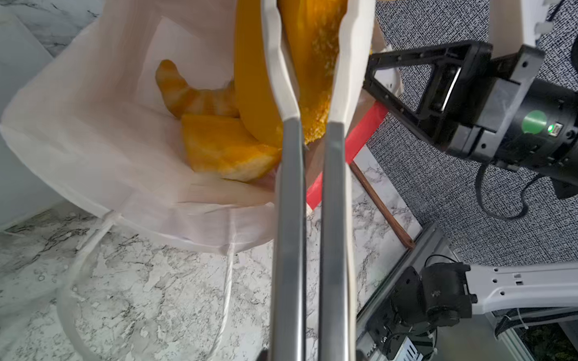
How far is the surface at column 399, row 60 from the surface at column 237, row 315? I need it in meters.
0.331 m
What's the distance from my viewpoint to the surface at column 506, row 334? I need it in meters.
0.653 m
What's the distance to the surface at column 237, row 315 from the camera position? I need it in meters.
0.357 m
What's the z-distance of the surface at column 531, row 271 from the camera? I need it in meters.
0.364 m
